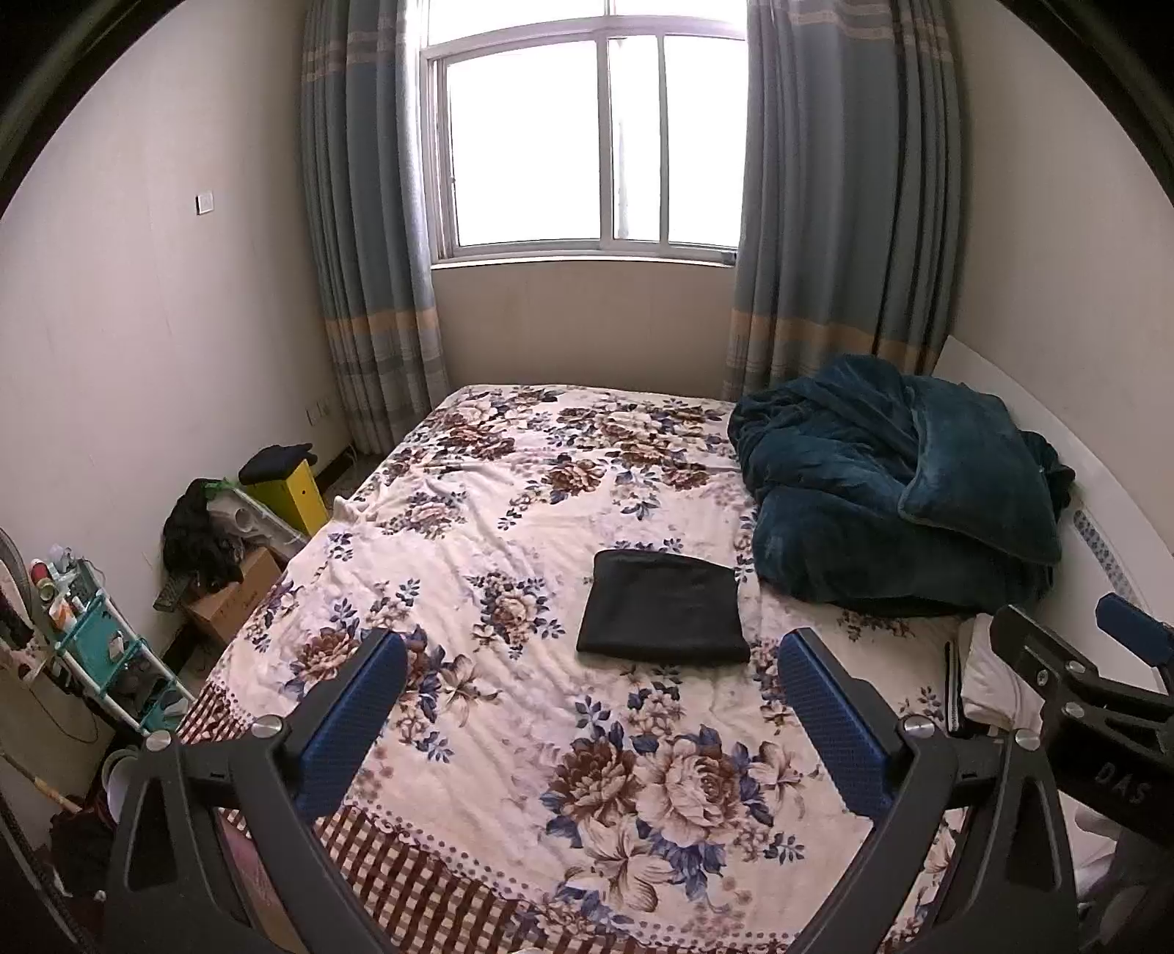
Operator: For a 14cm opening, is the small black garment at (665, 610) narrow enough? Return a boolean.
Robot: False
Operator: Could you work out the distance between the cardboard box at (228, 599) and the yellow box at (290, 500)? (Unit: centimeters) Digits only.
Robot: 51.2
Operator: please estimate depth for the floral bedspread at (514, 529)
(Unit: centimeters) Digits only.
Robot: 106.3
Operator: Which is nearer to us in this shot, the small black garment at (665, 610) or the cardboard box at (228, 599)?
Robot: small black garment
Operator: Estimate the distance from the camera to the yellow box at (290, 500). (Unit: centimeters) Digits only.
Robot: 153.0
